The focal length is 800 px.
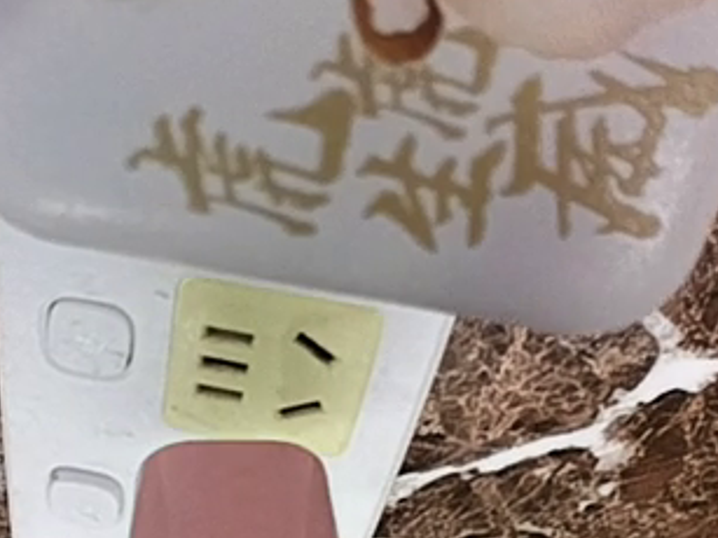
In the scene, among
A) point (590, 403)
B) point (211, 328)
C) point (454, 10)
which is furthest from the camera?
point (590, 403)

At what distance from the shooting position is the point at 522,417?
0.180 meters

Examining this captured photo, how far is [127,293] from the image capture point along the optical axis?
0.412ft

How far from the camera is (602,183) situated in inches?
2.02

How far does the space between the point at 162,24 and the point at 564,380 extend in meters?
0.146

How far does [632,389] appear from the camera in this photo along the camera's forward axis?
176mm

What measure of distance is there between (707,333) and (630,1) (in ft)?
0.462

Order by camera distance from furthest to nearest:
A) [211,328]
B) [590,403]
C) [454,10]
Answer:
[590,403] → [211,328] → [454,10]

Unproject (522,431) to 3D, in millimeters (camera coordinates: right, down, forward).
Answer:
(39, 37, 182)

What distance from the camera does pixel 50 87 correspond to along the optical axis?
4.8 centimetres

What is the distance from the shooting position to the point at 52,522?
0.513 feet

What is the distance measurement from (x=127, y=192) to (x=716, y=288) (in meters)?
0.144

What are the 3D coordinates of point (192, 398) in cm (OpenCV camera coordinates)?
(-2.9, 2.3, 13.7)

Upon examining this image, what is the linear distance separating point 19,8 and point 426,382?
10.3cm

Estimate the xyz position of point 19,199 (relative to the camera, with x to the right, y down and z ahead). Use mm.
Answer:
(-24, -5, 52)

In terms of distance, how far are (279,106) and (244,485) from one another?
0.197 ft

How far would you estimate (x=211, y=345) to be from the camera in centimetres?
13.1

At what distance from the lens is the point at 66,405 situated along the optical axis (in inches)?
5.45

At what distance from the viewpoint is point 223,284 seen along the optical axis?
12.5 cm

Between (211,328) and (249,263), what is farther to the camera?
(211,328)

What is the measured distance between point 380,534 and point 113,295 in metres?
0.110

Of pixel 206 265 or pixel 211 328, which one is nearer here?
pixel 206 265
